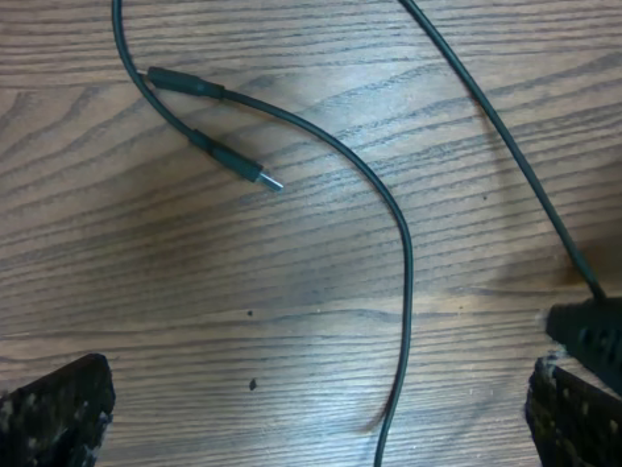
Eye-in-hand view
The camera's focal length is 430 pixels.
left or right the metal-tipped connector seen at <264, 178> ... left
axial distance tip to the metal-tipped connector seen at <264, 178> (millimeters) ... 135
